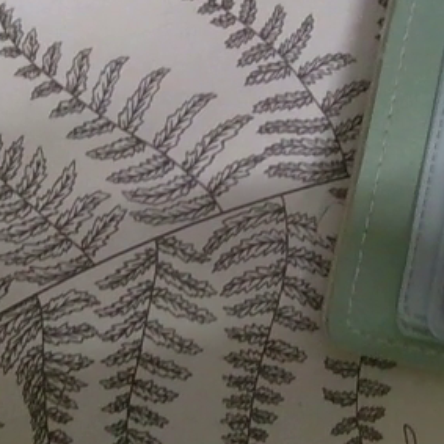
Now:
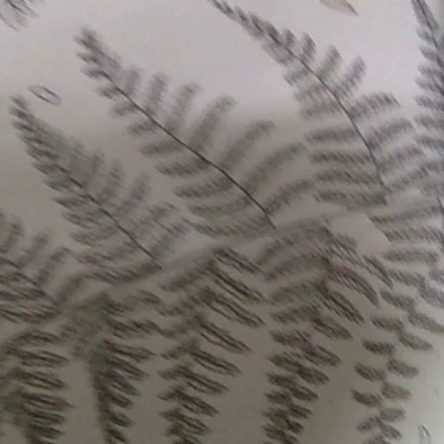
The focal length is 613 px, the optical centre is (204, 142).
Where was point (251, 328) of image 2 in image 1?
[202, 325]
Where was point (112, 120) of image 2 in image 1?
[32, 102]
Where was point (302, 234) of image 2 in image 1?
[253, 215]
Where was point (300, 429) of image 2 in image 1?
[265, 436]
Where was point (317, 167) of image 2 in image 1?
[267, 138]
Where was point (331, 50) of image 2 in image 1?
[278, 10]
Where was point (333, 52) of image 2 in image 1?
[279, 11]
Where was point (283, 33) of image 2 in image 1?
out of view
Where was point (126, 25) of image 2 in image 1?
out of view
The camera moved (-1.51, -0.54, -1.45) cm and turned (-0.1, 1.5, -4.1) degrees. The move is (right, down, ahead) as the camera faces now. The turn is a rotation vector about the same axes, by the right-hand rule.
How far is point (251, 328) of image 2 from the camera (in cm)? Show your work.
In image 1: (202, 325)
Lens distortion: small
Corrected for the turn = (202, 325) rotated by (0.1, -1.5, 4.1) degrees = (173, 323)
Disparity in x = 173 - 251 = -78 px
Pixels from centre = 173 - 204 = -31 px
Depth = (focal length * move right - pixels from centre * move ahead) / disparity = (613 * (-1.51) - (-31) * (-1.45)) / (-78) = (-925.63 - 44.95) / (-78) = -970.58 / (-78) = 12.4 cm
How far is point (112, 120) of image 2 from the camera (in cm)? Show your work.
In image 1: (32, 102)
Lens distortion: small
Corrected for the turn = (32, 102) rotated by (0.1, -1.5, 4.1) degrees = (18, 88)
Disparity in x = 18 - 112 = -94 px
Pixels from centre = 18 - 204 = -186 px
Depth = (focal length * move right - pixels from centre * move ahead) / disparity = (613 * (-1.51) - (-186) * (-1.45)) / (-94) = (-925.63 - 269.7) / (-94) = -1195.33 / (-94) = 12.7 cm
